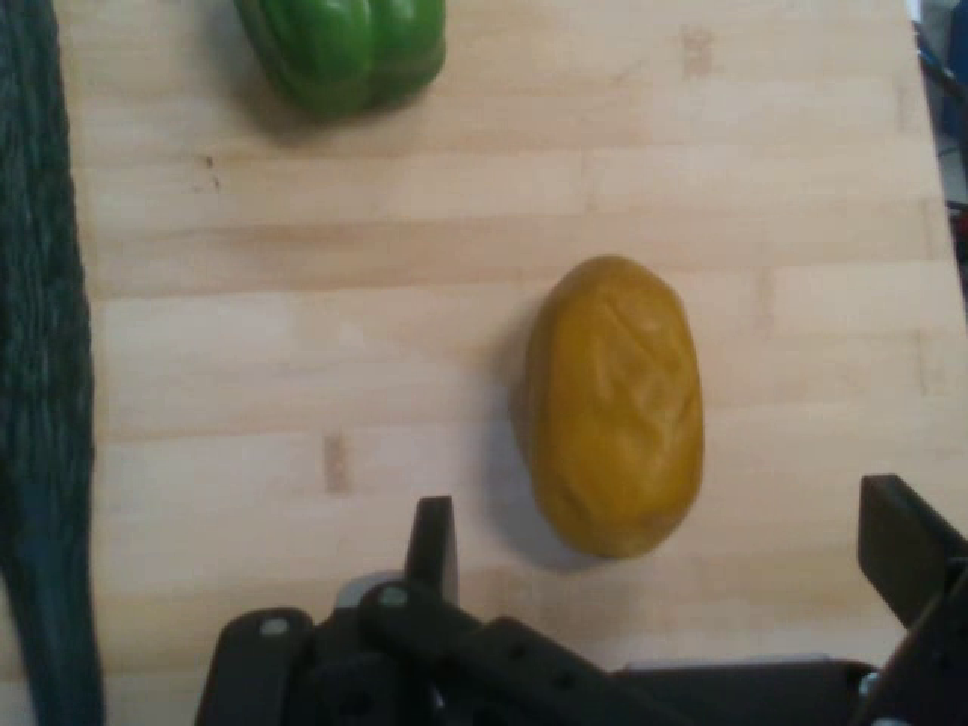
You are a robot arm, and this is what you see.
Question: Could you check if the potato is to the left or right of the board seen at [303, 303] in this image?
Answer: right

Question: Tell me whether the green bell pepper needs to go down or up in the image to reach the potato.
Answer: down

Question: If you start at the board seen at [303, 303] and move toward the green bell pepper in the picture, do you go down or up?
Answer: up

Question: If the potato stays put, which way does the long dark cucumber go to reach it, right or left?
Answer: right

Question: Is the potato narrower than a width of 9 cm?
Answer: Yes

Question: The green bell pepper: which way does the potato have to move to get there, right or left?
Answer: left

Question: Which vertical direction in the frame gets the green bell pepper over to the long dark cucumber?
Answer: down

